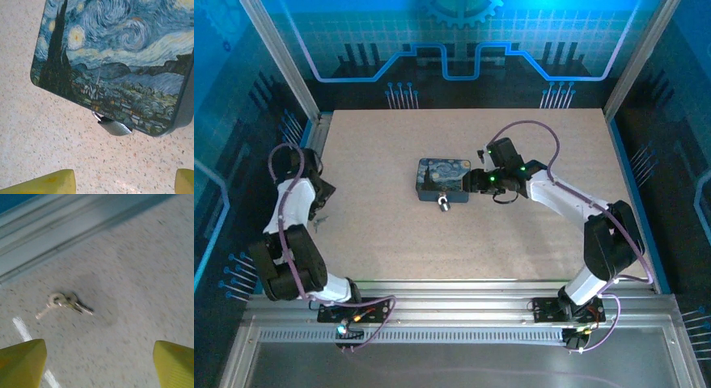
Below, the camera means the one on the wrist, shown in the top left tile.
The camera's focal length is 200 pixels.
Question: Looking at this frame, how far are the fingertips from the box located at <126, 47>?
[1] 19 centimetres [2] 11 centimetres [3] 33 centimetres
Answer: [2] 11 centimetres

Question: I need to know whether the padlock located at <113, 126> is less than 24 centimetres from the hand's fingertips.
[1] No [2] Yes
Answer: [2] Yes

